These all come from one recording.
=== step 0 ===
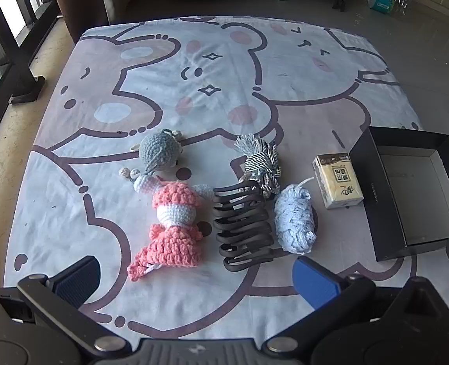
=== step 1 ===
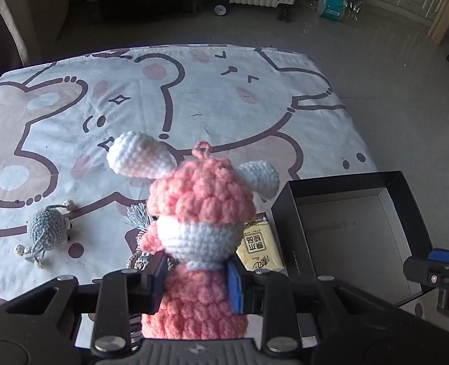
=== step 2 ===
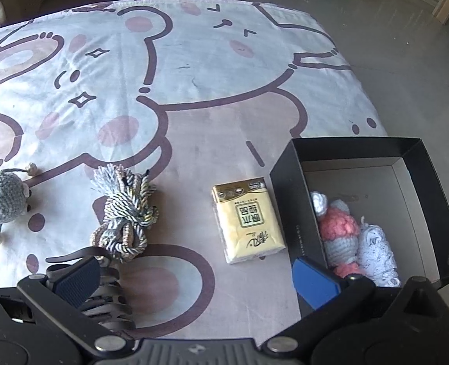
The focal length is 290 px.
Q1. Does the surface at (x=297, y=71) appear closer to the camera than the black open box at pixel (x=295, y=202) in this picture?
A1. No

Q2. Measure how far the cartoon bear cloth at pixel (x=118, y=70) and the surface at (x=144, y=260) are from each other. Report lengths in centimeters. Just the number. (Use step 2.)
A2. 26.7

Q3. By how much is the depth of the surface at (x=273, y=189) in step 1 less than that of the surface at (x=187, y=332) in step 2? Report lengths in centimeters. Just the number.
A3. 7.8

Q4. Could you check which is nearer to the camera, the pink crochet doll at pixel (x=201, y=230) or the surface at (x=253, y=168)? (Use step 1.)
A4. pink crochet doll at pixel (x=201, y=230)

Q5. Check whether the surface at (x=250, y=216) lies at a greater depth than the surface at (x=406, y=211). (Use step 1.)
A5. No

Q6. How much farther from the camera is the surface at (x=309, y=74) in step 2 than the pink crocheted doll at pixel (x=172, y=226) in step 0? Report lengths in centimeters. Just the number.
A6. 10.0

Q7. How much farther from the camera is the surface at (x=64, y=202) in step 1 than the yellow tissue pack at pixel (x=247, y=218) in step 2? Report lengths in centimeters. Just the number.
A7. 7.0

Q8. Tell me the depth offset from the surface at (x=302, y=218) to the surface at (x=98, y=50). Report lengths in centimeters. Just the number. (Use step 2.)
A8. 13.1

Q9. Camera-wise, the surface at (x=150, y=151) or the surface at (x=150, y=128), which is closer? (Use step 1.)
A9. surface at (x=150, y=151)

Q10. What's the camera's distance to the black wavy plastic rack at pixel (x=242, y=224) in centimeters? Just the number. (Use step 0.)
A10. 32.8

